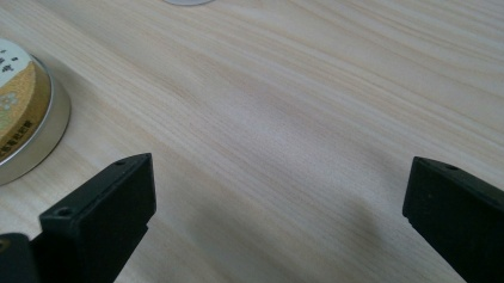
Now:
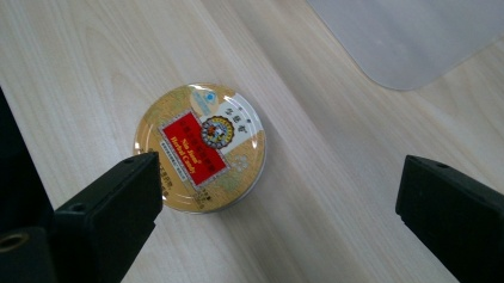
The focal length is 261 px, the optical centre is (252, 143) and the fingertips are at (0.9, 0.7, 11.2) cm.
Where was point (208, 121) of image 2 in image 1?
out of view
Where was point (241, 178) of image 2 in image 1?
[10, 114]
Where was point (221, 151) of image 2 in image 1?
out of view
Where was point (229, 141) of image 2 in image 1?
out of view
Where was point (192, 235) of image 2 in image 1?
out of view
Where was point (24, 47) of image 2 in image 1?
out of view
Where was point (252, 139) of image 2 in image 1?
[21, 73]
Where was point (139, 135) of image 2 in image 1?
out of view
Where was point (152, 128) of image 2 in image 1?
out of view
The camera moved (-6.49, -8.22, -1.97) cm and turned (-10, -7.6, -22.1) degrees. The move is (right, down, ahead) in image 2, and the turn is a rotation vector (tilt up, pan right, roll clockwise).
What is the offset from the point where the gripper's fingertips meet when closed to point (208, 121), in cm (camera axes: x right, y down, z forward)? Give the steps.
In image 1: out of view, so can't triangulate
Depth ≈ 13.9 cm
Right of the camera = (x - centre x) * depth / focal length = (208 - 252) * 13.9 / 261 = -2.3 cm
Down from the camera = (y - centre y) * depth / focal length = (121 - 143) * 13.9 / 261 = -1.2 cm
Offset = (right, down, depth) - fingertips = (-2.3, -1.2, 13.9) - (0.9, 0.7, 11.2) = (-3.2, -1.9, 2.7) cm
Is that point where the fingertips would close? no
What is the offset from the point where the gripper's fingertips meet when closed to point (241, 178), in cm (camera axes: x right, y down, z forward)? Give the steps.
In image 1: (10, 114)
Lens distortion: small
With the camera's turn undone = (10, 114) rotated by (10, 7.6, 22.1) degrees = (89, -8)
Shift in y = -8 - 178 = -186 px
Pixels from centre = -8 - 143 = -151 px
Depth = (focal length * move down - pixels from centre * move ahead) / shift = (261 * (-8.22) - (-151) * (-1.97)) / (-186) = (-2145.42 - 297.47) / (-186) = -2442.89 / (-186) = 13.1 cm
Right of the camera = (x - centre x) * depth / focal length = (241 - 252) * 13.1 / 261 = -0.6 cm
Down from the camera = (y - centre y) * depth / focal length = (178 - 143) * 13.1 / 261 = 1.8 cm
Offset = (right, down, depth) - fingertips = (-0.6, 1.8, 13.1) - (0.9, 0.7, 11.2) = (-1.5, 1.1, 1.9) cm
Is that point where the fingertips would close? no
